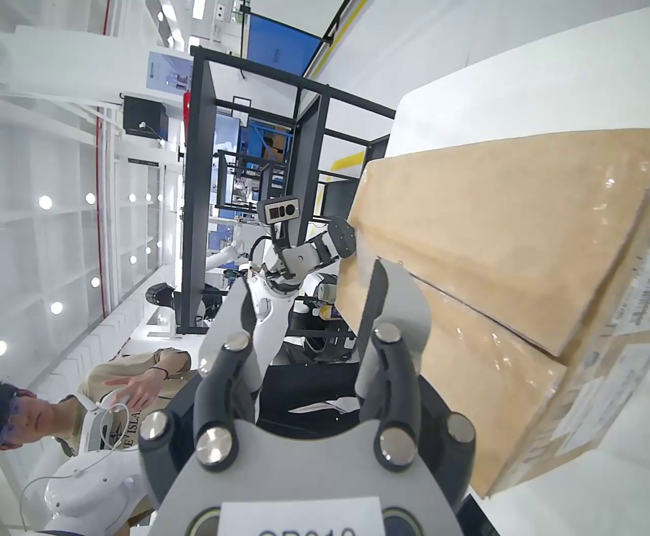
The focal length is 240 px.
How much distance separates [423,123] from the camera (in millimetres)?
483

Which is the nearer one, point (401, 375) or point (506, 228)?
point (401, 375)

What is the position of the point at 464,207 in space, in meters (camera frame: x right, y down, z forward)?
(0.111, -0.045, 0.186)

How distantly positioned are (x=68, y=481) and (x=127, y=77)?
13.273 ft

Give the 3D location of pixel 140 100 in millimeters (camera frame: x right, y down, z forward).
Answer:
(-2247, -2086, 2888)

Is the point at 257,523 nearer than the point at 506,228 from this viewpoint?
Yes

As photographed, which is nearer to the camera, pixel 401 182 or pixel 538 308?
pixel 538 308

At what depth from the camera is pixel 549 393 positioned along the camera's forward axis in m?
0.13

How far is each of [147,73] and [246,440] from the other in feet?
13.58

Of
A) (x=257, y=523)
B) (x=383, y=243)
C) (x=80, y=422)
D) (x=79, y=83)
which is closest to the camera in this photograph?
(x=257, y=523)

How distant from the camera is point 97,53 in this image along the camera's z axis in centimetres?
255.9

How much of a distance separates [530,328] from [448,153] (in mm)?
148

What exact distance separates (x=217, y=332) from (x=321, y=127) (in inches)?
28.13

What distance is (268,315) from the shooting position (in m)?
0.49

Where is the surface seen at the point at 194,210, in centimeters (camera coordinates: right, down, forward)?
(-34.6, -15.3, 67.1)

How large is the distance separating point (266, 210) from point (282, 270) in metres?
0.10

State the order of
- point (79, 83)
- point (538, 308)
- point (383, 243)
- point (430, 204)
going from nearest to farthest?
point (538, 308)
point (430, 204)
point (383, 243)
point (79, 83)

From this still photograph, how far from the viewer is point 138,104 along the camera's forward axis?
2905mm

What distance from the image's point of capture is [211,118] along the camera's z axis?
74.5cm

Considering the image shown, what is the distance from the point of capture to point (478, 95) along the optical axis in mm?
360

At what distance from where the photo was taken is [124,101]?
286.6 cm

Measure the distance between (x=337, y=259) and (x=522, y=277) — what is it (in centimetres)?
24.4

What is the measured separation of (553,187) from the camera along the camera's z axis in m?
0.13
